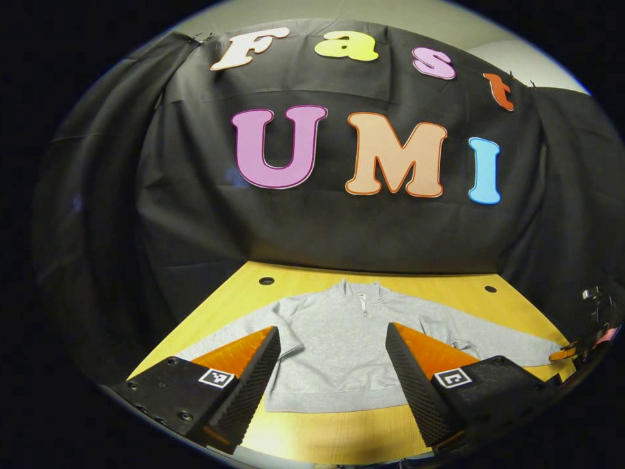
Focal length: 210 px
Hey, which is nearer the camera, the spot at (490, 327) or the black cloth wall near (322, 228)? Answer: The spot at (490, 327)
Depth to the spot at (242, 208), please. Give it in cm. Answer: 67.7 cm
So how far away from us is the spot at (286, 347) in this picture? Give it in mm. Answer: 352 mm
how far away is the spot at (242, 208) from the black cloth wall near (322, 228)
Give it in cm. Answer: 28.2 cm
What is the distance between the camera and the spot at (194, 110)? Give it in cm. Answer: 53.3 cm
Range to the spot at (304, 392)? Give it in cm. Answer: 25.8 cm
